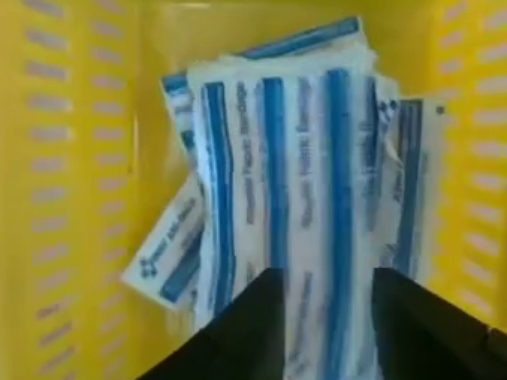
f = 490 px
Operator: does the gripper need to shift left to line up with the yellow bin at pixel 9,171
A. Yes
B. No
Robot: A.
